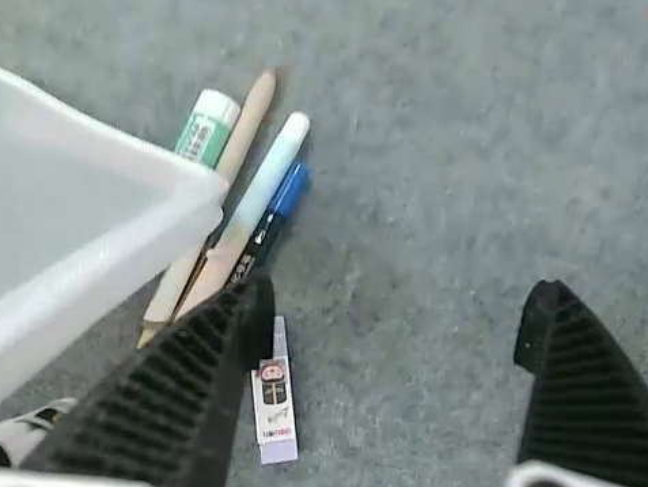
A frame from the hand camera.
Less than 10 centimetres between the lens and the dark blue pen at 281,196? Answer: nope
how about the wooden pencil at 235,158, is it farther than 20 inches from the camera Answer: nope
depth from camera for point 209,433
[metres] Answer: about 0.097 metres
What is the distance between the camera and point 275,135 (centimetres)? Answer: about 28.7 centimetres
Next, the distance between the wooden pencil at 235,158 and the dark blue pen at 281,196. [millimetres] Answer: about 27 millimetres
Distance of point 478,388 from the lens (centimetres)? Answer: about 28.2 centimetres
